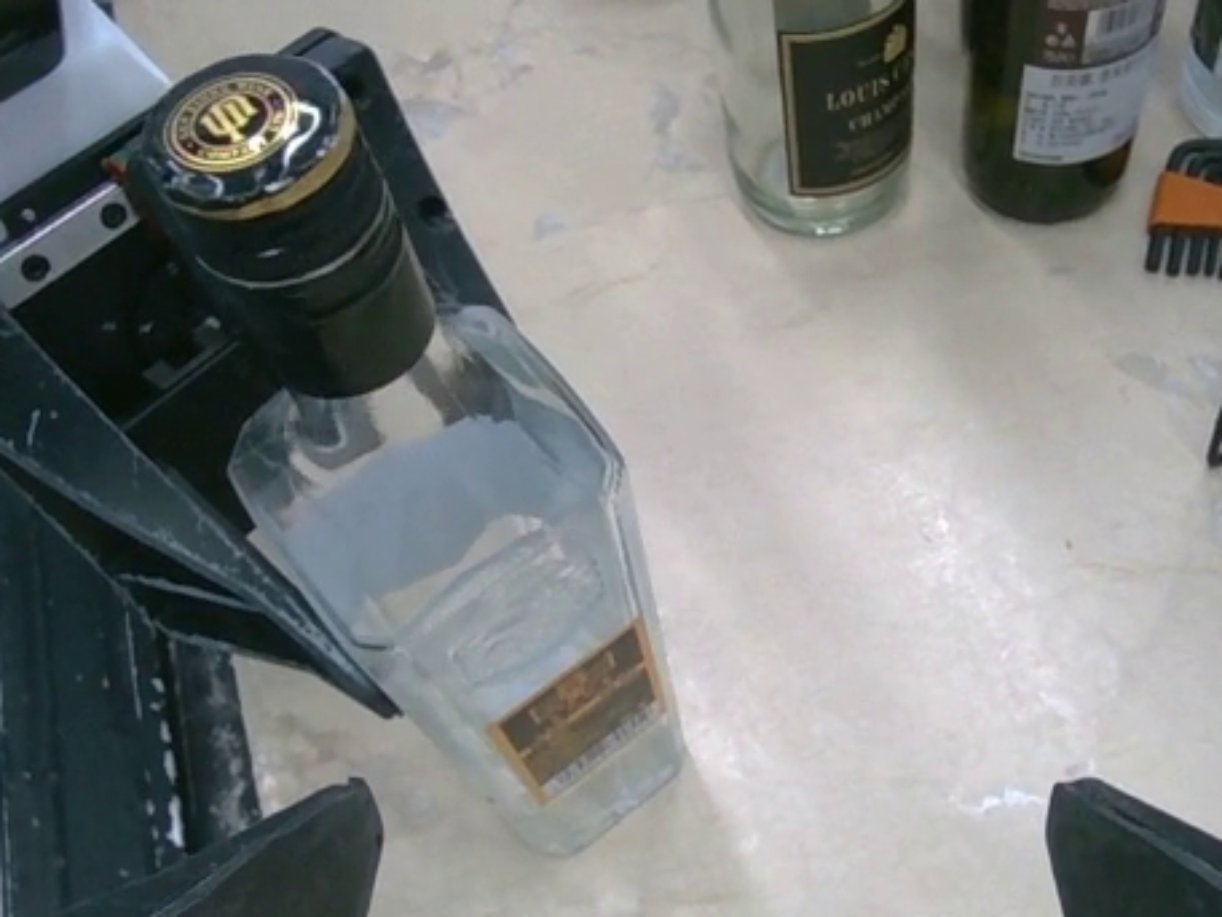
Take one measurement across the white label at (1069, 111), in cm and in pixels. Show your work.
Real size ≈ 5.3 cm
Edge pixels: (1017, 120), (1144, 100)
Size in the image = sqrt((1144 - 1017)^2 + (120 - 100)^2) = 129 px
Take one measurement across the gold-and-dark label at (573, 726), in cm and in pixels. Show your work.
Real size ≈ 4.6 cm
Edge pixels: (514, 770), (655, 666)
Size in the image = sqrt((655 - 514)^2 + (770 - 666)^2) = 175 px
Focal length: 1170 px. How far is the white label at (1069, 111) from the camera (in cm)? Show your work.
Depth = focal length * real size / size in the image = 1170 * 5.3 / 129 = 48.1 cm
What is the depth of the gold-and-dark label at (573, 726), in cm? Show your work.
Depth = focal length * real size / size in the image = 1170 * 4.6 / 175 = 30.8 cm
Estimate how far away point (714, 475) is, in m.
0.46
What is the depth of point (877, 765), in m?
0.39
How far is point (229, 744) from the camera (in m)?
0.42
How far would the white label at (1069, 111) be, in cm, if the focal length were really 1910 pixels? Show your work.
Depth = focal length * real size / size in the image = 1910 * 5.3 / 129 = 78.5 cm
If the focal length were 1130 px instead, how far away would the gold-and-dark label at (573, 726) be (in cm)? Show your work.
Depth = focal length * real size / size in the image = 1130 * 4.6 / 175 = 29.7 cm
